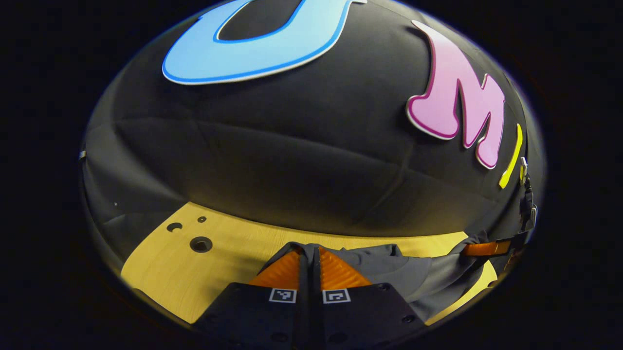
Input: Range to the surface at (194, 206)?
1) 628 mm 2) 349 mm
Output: 2
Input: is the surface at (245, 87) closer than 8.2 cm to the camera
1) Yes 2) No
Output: 2
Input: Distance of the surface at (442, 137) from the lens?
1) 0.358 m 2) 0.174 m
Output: 2
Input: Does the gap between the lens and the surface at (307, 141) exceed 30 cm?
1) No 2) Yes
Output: 1
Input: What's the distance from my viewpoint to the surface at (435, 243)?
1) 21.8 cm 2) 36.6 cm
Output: 2
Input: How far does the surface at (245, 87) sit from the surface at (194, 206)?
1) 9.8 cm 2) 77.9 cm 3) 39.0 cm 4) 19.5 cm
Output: 3
